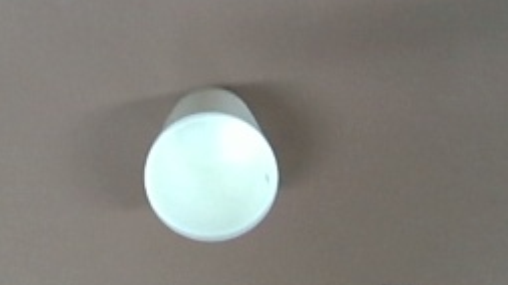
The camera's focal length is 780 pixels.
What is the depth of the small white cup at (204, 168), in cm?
43.5
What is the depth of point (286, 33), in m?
0.512
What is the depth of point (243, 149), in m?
0.435
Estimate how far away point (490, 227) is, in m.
0.544
